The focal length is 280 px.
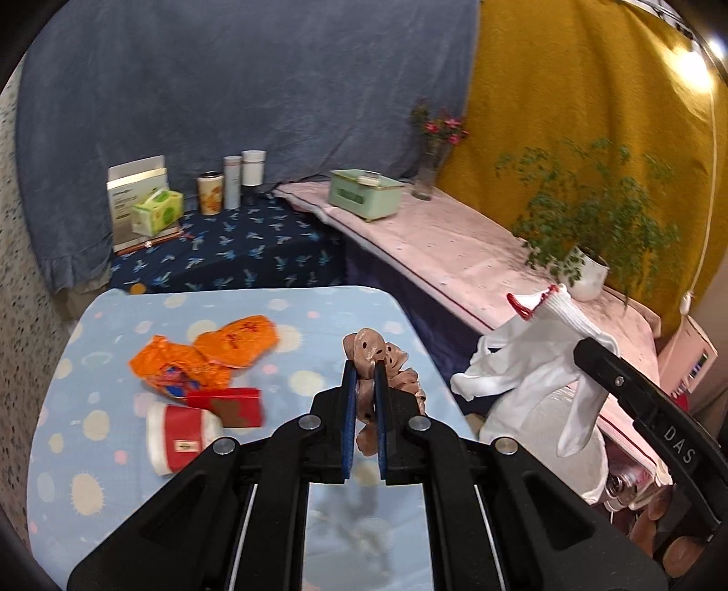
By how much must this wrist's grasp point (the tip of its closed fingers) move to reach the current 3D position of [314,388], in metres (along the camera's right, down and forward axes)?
(-0.069, 0.093, 0.231)

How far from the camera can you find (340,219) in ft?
2.492

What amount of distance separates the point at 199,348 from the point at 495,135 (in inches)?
46.41

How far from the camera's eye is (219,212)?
84.4 cm

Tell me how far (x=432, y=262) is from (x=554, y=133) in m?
0.745

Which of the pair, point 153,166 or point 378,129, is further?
point 378,129

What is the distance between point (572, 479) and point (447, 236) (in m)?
0.734

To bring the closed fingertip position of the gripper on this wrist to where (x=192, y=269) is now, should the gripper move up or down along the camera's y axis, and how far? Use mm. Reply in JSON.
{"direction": "up", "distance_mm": 96}

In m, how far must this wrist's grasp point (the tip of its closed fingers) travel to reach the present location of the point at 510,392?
0.102

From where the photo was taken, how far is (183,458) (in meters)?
0.212

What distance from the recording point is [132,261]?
0.539 meters

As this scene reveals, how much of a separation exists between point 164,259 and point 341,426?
0.718 metres

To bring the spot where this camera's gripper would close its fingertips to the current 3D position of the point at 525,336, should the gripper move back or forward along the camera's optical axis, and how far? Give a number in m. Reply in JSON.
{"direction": "forward", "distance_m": 0.028}

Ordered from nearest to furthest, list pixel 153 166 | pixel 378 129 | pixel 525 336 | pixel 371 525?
1. pixel 525 336
2. pixel 371 525
3. pixel 153 166
4. pixel 378 129

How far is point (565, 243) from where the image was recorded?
2.253ft

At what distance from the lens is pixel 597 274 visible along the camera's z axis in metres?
0.594

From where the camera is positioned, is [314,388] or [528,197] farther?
[528,197]

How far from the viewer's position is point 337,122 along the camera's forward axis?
36.76 inches

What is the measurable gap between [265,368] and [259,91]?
34.11 inches

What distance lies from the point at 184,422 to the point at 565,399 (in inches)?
22.99

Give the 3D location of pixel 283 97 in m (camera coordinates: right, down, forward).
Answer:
(-0.282, -0.679, 0.759)

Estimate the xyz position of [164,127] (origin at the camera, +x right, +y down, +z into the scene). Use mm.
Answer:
(-616, -515, 578)

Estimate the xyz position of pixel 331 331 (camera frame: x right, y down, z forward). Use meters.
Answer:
(-0.056, 0.060, 0.459)

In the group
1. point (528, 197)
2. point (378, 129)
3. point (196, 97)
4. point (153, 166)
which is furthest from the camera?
point (378, 129)

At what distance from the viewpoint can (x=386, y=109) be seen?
3.230 ft

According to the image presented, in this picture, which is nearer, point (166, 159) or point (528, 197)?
point (166, 159)

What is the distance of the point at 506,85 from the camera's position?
2.456ft
